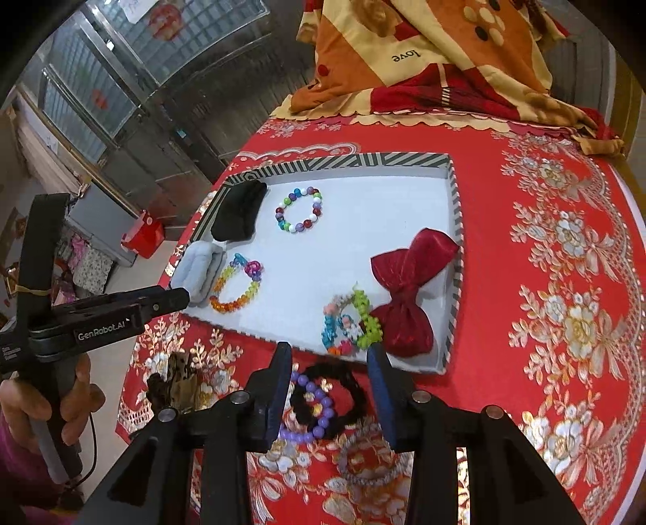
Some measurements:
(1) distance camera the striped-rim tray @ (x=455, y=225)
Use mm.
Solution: 202 millimeters
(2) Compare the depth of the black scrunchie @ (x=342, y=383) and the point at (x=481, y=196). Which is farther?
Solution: The point at (x=481, y=196)
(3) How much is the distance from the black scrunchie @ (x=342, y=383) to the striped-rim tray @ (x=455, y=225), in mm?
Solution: 172 millimeters
